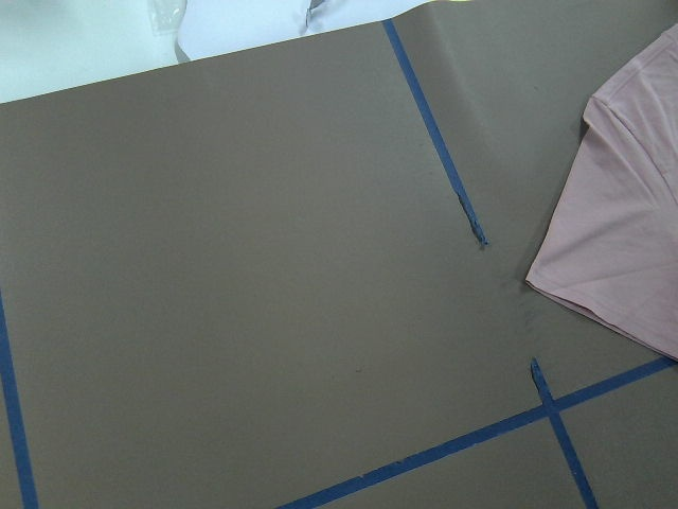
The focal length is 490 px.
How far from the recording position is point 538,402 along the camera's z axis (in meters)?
0.411

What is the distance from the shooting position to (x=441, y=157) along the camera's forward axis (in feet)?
1.528

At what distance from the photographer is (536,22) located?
521mm

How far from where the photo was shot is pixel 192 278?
0.411m

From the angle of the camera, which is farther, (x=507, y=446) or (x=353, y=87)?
(x=353, y=87)

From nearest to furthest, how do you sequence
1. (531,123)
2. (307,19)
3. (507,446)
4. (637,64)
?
(507,446)
(531,123)
(637,64)
(307,19)

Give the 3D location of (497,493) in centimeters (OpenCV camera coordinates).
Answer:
(12.4, 18.6, 38.8)

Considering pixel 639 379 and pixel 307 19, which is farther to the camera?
pixel 307 19

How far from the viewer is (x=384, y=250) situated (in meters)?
0.434

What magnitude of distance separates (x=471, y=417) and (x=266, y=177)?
0.884ft

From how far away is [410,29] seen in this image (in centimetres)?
50.2

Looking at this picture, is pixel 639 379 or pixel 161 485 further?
pixel 639 379

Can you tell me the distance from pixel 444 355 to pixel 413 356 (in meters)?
0.026

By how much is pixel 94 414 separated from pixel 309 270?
20.0cm

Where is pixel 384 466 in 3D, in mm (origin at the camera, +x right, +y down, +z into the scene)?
(35, 163, 386)

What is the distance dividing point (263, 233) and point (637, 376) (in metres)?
0.347

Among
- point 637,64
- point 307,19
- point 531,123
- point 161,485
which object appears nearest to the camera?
point 161,485

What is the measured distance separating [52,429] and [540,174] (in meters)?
0.470

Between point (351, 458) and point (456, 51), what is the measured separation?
399 millimetres

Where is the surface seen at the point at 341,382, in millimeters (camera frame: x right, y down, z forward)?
(2, 101, 400)

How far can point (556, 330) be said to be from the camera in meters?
0.430

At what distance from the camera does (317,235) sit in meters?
0.432

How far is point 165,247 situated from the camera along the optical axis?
41.7cm
